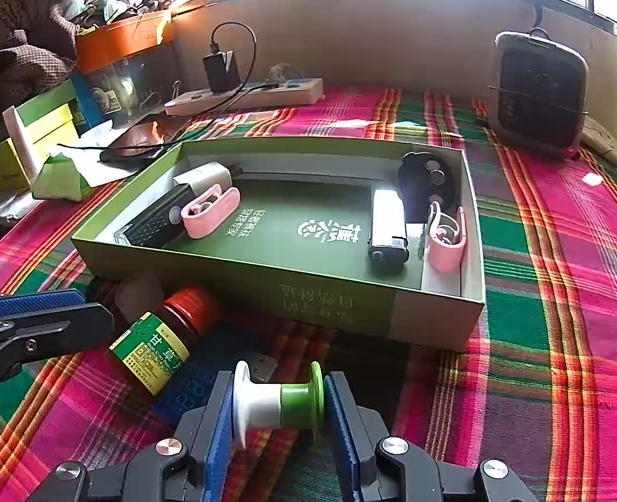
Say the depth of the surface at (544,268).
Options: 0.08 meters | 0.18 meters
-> 0.18 meters
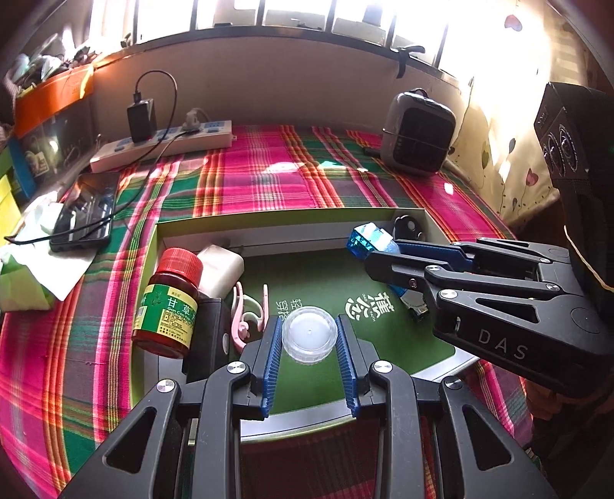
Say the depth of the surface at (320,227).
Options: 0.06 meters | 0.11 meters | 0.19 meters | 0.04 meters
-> 0.19 meters
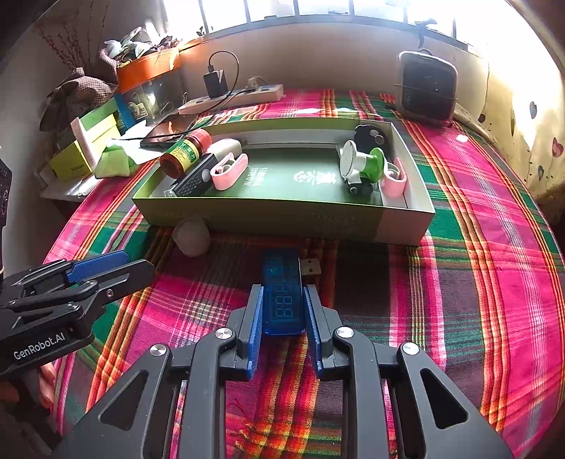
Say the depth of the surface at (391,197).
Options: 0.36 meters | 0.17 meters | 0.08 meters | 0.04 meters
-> 0.17 meters
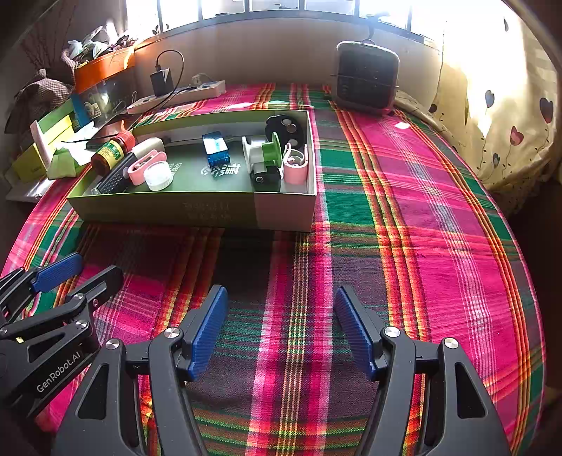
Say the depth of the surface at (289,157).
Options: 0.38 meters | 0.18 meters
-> 0.18 meters
